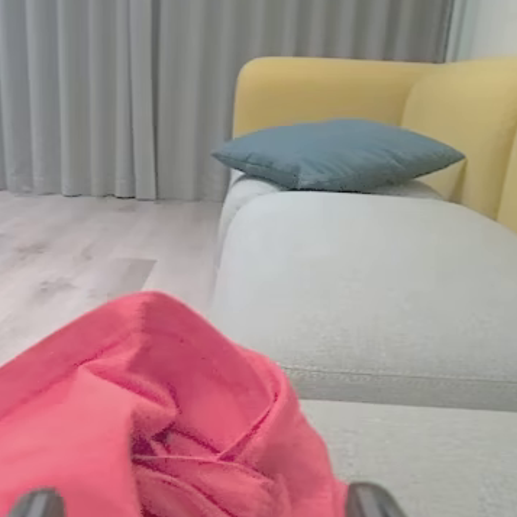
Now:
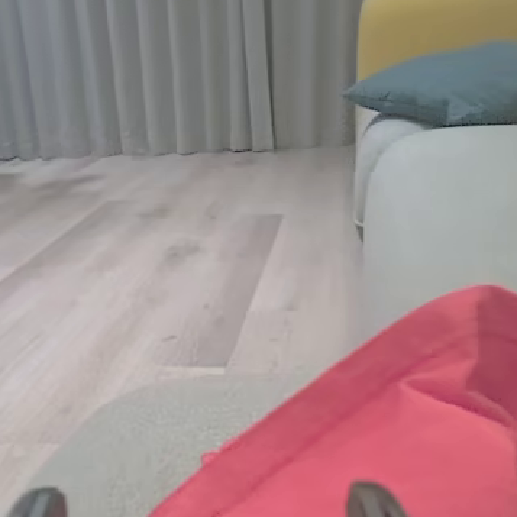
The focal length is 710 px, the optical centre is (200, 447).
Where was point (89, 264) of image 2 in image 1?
out of view
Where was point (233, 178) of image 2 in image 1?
[113, 223]
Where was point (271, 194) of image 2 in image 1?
[148, 241]
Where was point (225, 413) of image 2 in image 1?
hidden
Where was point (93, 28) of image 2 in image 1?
out of view
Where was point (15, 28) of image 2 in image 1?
out of view
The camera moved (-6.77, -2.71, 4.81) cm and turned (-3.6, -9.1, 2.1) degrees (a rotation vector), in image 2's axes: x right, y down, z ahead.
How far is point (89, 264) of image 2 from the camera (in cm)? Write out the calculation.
Match in image 1: out of view, so can't triangulate
Depth by eye ≈ 201.7 cm
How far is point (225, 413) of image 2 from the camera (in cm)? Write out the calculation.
Match in image 1: hidden, so can't triangulate
Depth by eye ≈ 45.3 cm
